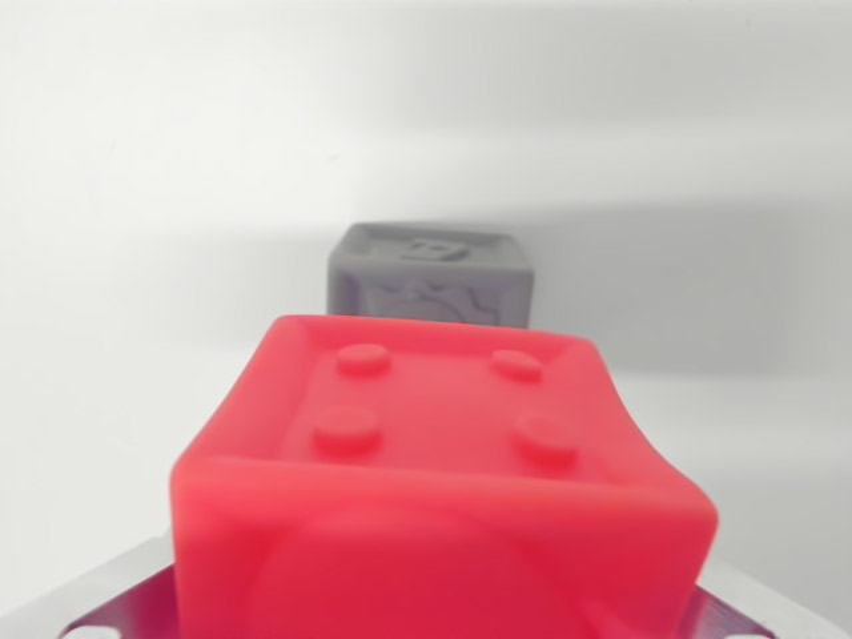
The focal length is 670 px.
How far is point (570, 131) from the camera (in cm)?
21.5
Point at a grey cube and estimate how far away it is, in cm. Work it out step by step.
Pixel: (389, 269)
Edges: (329, 266), (533, 281)
Span in pixels = sqrt((533 - 329)^2 + (281 - 266)^2) = 205 px
True span ≈ 5.4 cm
Depth = focal length * true span / span in pixels = 670 * 5.4 / 205 = 17.6 cm
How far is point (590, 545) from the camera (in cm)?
7.5
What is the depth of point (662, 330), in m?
0.23
